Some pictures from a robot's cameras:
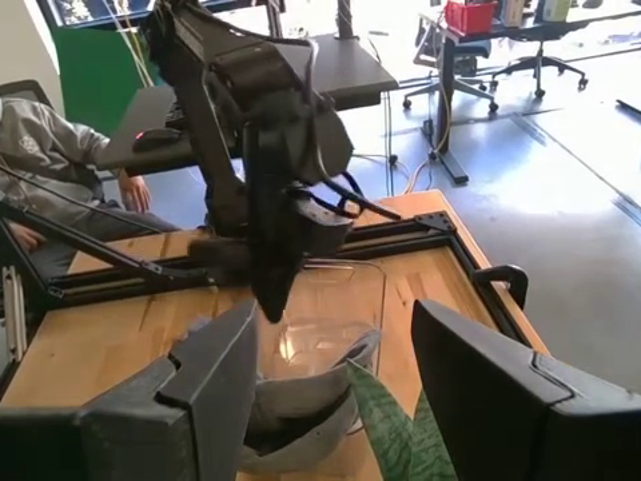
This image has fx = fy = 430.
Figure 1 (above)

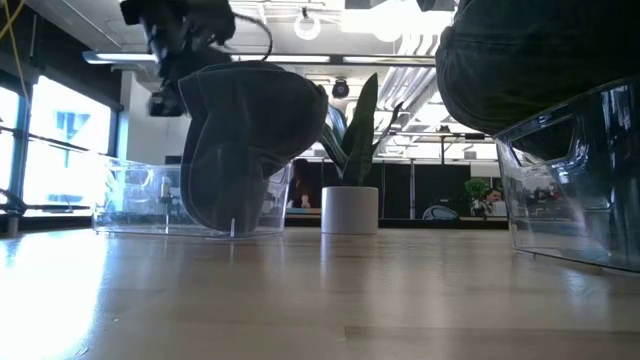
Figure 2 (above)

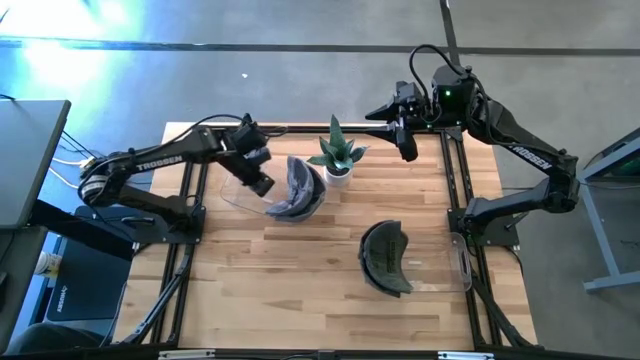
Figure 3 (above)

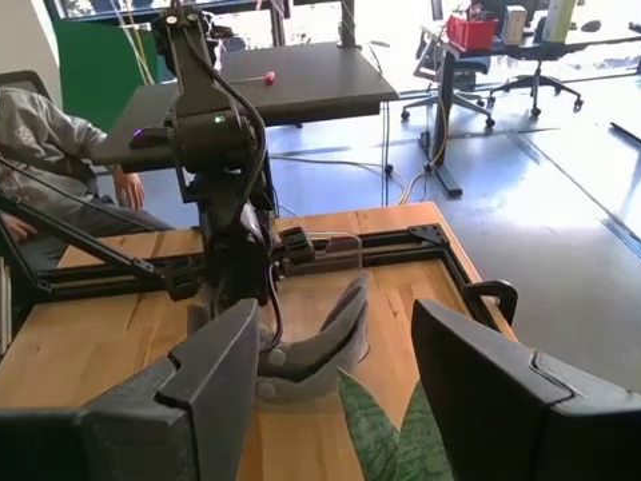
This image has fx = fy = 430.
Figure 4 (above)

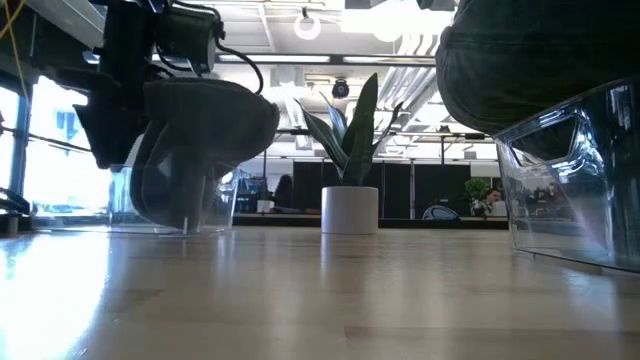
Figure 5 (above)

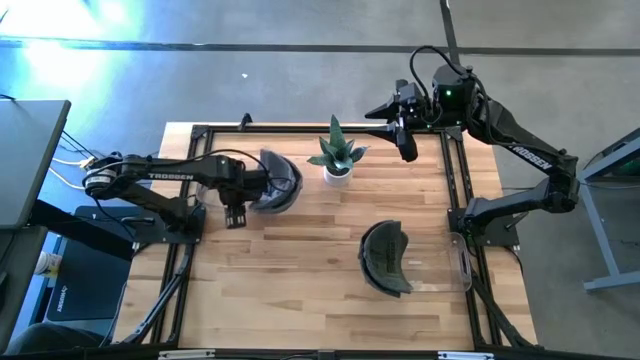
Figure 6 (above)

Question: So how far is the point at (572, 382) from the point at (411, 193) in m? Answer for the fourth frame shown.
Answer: roughly 2.73 m

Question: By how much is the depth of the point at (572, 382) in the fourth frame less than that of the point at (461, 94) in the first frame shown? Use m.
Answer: 3.64 m

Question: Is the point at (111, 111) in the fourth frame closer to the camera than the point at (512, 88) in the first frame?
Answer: yes

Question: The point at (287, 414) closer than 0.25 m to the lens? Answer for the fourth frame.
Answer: no

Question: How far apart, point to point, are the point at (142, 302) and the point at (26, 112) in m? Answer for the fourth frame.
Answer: roughly 1.25 m

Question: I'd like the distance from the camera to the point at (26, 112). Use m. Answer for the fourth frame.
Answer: roughly 1.53 m

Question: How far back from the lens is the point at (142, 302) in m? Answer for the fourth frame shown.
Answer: roughly 0.73 m

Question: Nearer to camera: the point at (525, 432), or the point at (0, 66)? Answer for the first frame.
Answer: the point at (525, 432)

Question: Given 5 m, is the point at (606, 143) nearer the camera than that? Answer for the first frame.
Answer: yes

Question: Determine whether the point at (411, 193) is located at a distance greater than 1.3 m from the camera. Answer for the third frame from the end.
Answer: yes

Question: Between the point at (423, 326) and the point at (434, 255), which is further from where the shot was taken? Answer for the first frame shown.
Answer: the point at (434, 255)

